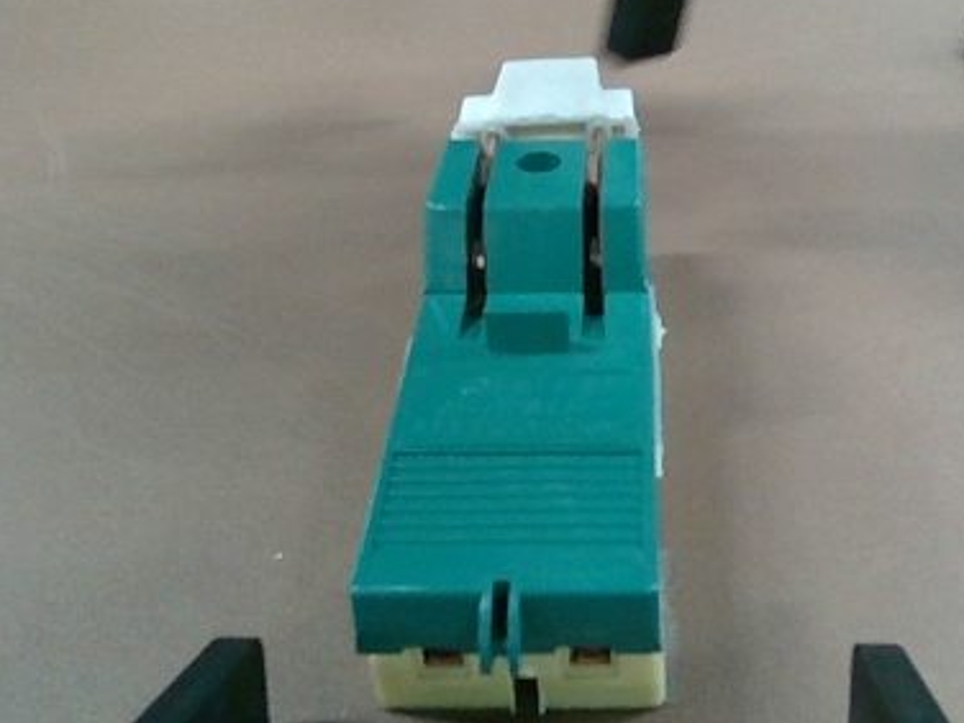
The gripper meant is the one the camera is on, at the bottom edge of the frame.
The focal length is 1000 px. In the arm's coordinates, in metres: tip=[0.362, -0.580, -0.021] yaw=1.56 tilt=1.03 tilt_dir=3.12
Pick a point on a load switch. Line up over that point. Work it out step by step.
Load switch: pixel (519, 444)
Spot straight below the gripper: (555, 702)
Error right in the image ≈ -0.004 m
Error up in the image ≈ 0.020 m
Image right, in the arm's axes = (cos(yaw), sin(yaw)) = (cos(1.56), sin(1.56)) = (0.011, 1.000)
Image up, in the arm's axes = (-sin(yaw), cos(yaw)) = (-1.000, 0.011)
Move = error right × image right + error up × image up = -0.004 × (0.011, 1.000) + 0.020 × (-1.000, 0.011) = (-0.020, -0.004) m
Goal = tip + move = (0.362, -0.580) + (-0.020, -0.004) = (0.342, -0.584) m
Distance to move = √((-0.020)² + (-0.004)²) = 0.02040 m
Lined up before the move (within 0.02 m)? 0.02040 ≥ 0.02, so no
